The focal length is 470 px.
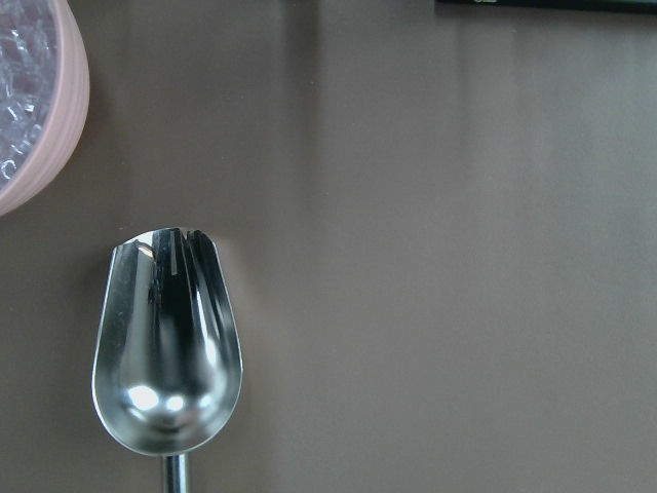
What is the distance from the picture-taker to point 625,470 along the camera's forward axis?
0.35 meters

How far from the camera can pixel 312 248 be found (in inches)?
13.56

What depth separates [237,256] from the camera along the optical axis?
34.4cm

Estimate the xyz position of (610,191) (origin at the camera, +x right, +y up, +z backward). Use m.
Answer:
(0.205, 0.039, -0.346)

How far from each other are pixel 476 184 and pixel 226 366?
0.22 m

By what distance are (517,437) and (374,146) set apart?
0.782 ft

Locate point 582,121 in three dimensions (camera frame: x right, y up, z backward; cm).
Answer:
(18.4, 9.0, -34.5)

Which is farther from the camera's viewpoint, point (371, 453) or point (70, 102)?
point (371, 453)

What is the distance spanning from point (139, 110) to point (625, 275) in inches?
14.71

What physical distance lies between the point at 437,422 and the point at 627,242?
7.56 inches

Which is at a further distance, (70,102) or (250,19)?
(250,19)

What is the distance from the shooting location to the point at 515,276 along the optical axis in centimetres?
34.7

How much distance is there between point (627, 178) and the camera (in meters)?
0.35

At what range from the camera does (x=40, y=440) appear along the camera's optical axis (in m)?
0.34

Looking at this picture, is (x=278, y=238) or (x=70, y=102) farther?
(x=278, y=238)

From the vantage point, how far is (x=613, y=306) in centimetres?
34.9

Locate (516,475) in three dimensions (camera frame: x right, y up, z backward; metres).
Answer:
(0.138, -0.170, -0.350)

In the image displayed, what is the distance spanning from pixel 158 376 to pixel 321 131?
0.665 ft

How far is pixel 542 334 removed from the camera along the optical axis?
13.72 inches

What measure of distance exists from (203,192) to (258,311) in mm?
95

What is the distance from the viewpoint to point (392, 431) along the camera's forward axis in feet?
1.14
